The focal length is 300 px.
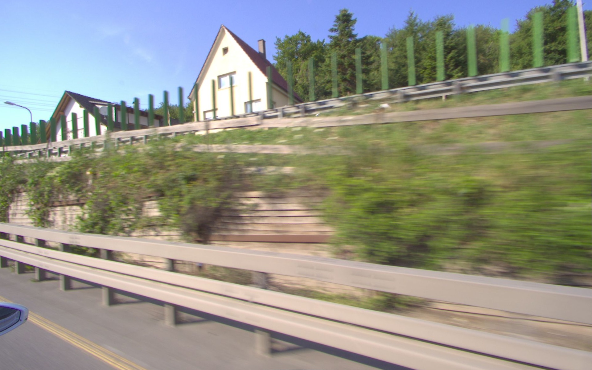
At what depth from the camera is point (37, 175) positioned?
8750mm

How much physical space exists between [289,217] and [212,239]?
1637 millimetres

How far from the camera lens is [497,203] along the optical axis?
10.9 ft

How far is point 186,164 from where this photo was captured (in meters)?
5.64

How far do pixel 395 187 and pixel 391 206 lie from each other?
0.26m

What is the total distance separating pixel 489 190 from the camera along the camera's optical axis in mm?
3321

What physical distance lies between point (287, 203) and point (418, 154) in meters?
1.98

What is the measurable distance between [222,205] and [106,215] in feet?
11.8

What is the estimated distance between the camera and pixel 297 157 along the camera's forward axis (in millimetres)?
5060

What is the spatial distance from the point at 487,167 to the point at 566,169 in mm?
823

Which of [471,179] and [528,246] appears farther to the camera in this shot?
[471,179]

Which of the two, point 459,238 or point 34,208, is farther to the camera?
point 34,208

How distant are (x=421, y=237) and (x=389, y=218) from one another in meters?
0.42

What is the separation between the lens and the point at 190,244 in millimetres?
5711

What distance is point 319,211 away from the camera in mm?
4378

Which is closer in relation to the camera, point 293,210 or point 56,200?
point 293,210

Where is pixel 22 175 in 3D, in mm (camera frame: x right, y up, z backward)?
(-8510, 454, -9391)

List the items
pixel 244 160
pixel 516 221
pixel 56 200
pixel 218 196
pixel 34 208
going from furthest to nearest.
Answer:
pixel 34 208, pixel 56 200, pixel 244 160, pixel 218 196, pixel 516 221

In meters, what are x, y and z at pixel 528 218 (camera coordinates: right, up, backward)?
(2.29, -0.26, -2.99)

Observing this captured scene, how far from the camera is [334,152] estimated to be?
15.2 ft

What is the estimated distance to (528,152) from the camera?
322cm

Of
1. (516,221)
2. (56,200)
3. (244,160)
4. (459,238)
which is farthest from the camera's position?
(56,200)

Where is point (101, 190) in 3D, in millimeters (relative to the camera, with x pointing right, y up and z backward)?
(-4372, 8, -6785)
